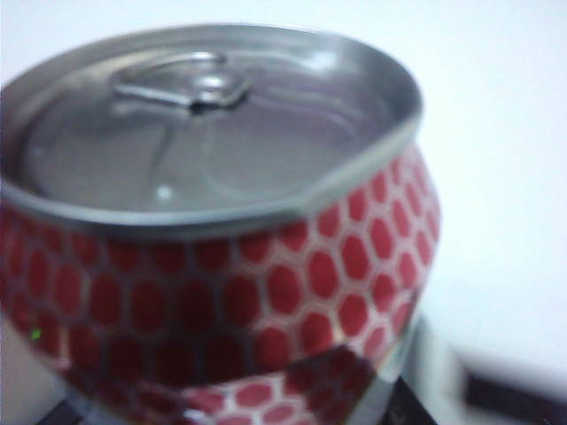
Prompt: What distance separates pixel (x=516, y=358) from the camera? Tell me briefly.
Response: Roughly 27.1 cm from the viewpoint.

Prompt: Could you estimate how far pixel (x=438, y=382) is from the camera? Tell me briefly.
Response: The depth is 29.8 cm.

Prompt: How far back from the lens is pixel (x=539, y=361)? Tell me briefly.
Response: Roughly 26.4 cm from the viewpoint.

